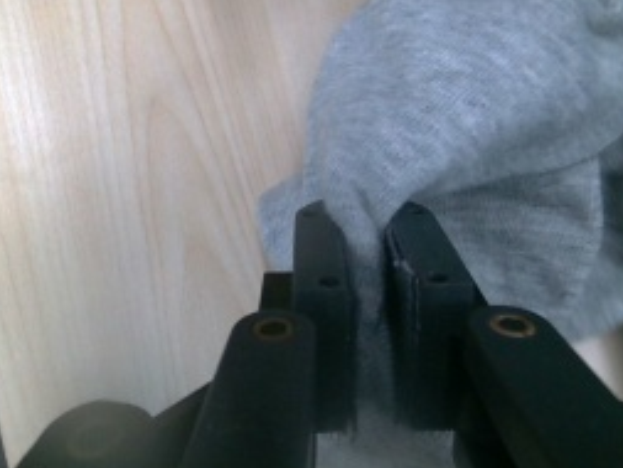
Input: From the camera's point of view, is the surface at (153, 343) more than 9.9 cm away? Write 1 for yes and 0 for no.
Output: 1
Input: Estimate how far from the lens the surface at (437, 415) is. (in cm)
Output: 8.1 cm
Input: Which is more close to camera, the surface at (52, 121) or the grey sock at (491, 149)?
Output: the grey sock at (491, 149)
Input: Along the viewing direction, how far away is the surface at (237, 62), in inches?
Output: 6.0 in
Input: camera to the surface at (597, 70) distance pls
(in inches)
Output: 3.8 in
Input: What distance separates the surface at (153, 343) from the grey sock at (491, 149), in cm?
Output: 10.9 cm
